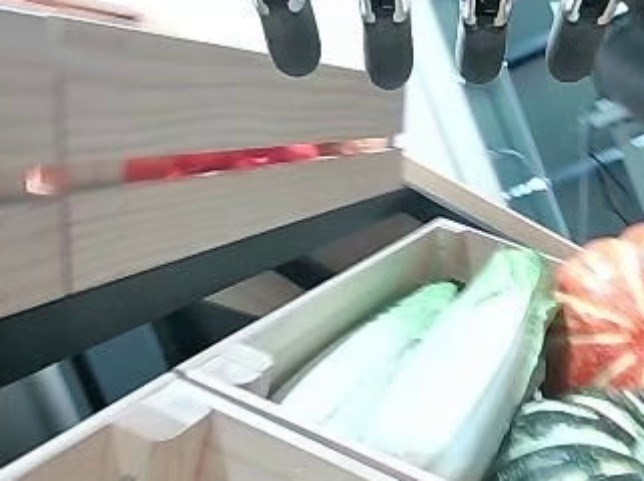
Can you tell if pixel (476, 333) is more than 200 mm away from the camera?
yes
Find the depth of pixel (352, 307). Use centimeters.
45.0
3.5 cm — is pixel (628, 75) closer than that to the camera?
no
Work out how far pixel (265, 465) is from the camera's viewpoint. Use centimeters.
27.6
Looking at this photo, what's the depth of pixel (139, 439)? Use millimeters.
267
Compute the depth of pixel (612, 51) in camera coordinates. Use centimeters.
6.4
